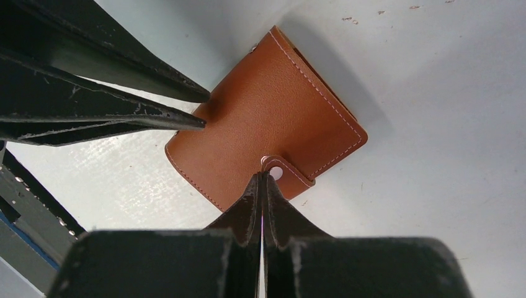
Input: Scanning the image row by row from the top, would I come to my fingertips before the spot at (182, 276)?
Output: yes
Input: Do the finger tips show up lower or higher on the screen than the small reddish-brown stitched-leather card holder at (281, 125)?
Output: lower
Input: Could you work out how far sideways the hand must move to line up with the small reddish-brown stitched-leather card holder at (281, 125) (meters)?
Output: 0.011 right
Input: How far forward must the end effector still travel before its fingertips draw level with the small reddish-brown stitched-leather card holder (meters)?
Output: 0.020
